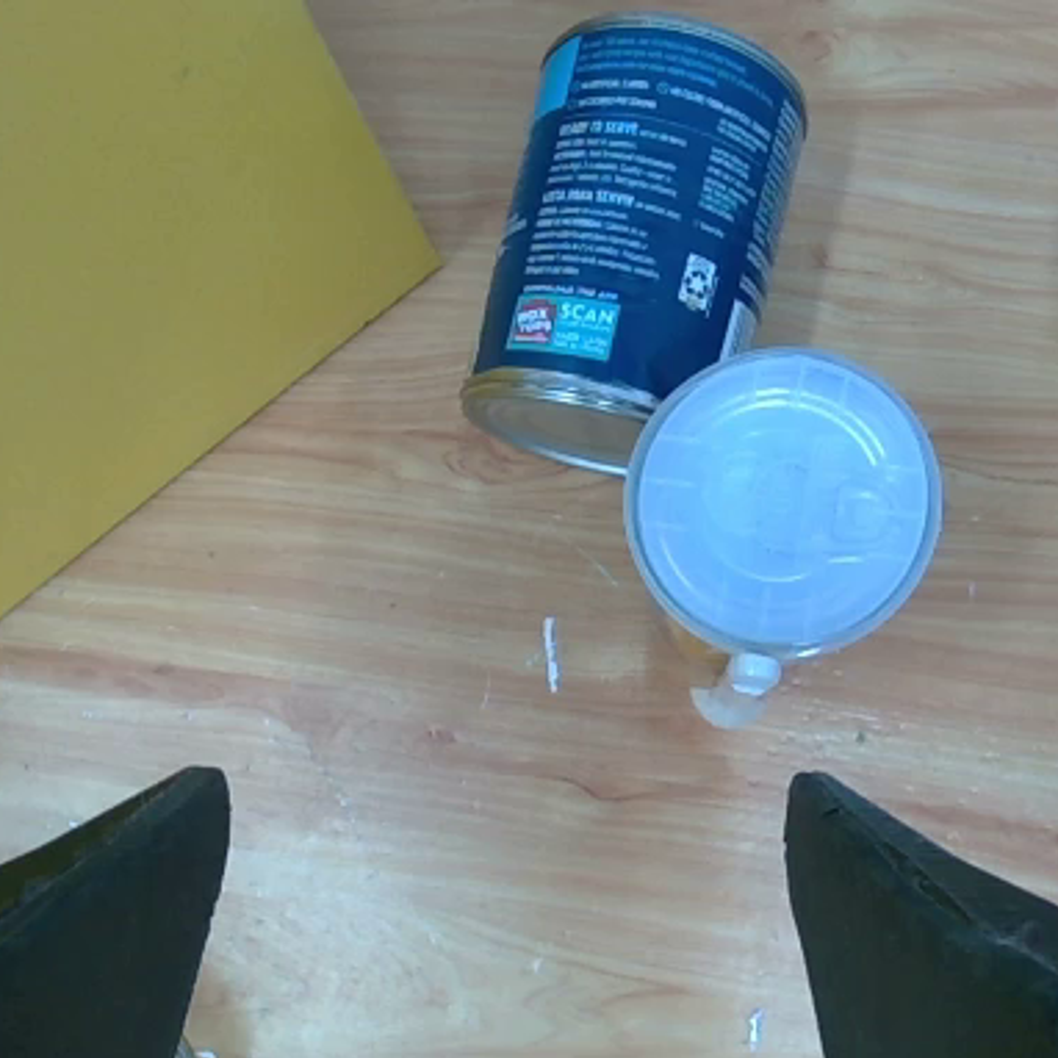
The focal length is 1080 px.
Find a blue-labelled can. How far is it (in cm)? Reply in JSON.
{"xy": [652, 195], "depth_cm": 29.5}
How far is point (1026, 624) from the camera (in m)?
0.36
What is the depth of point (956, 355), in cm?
36.4
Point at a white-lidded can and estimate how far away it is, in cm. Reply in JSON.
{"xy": [782, 486], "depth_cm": 22.7}
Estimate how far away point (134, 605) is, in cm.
39.5
